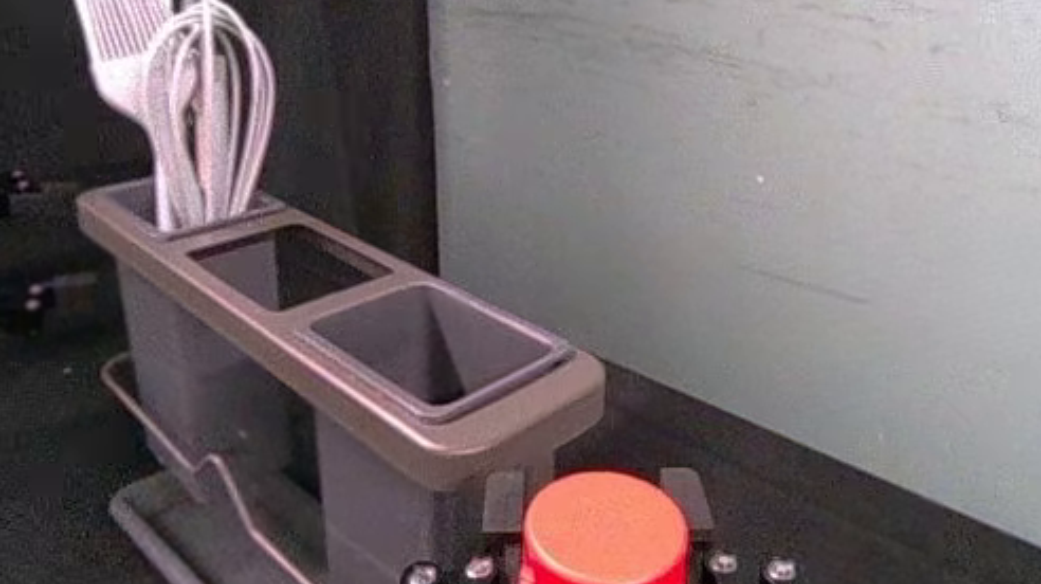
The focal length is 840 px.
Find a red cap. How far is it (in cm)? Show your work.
Pixel: (606, 536)
Opposite edges: (522, 566), (685, 578)
Size in pixels = √((685 - 522)² + (578 - 566)²) = 163 px
Actual size ≈ 2.5 cm
Depth = focal length × actual size / size in pixels = 840 × 2.5 / 163 = 12.9 cm
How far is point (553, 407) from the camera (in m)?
0.21
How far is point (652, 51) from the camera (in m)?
0.79
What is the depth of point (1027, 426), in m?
0.66
